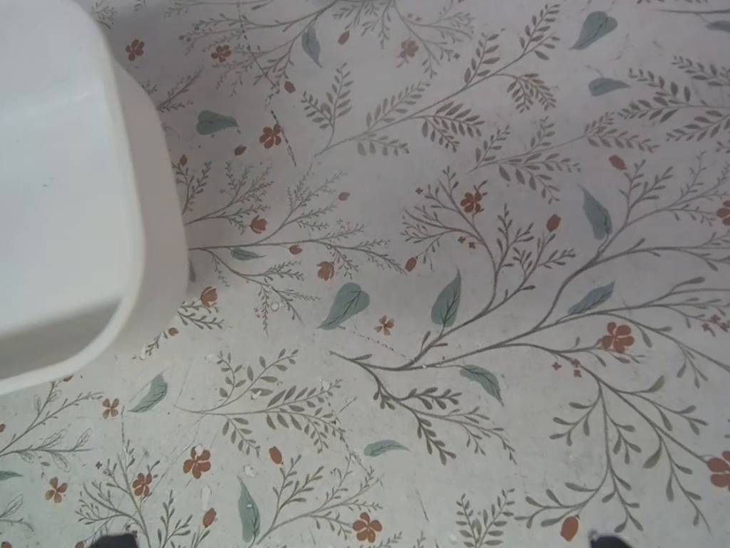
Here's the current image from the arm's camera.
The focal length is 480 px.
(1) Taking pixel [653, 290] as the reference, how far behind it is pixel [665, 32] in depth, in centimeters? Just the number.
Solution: 4.1
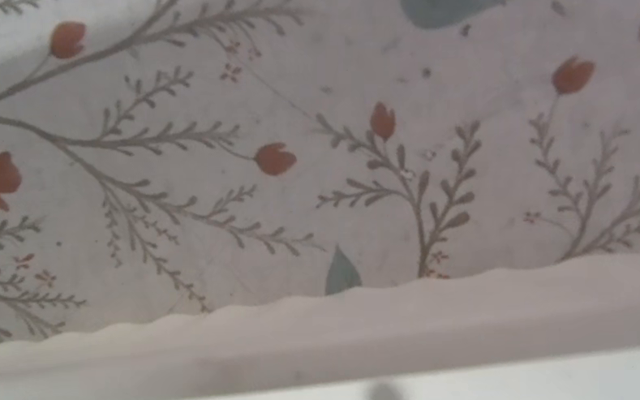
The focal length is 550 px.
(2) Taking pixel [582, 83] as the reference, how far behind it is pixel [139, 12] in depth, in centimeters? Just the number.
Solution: 2.1
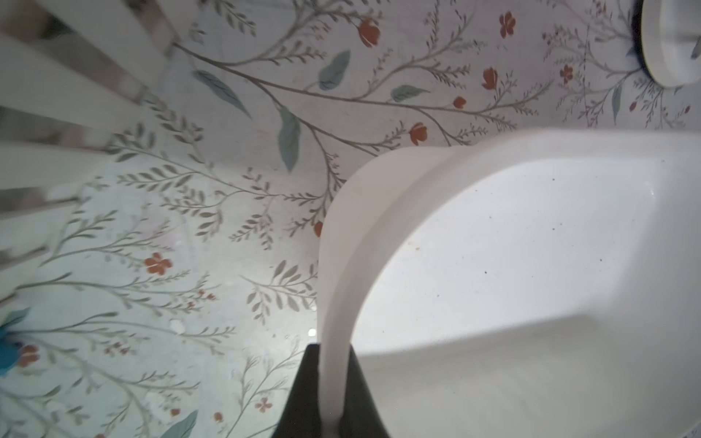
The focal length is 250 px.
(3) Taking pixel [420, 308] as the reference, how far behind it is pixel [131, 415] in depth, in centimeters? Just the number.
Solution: 2.3
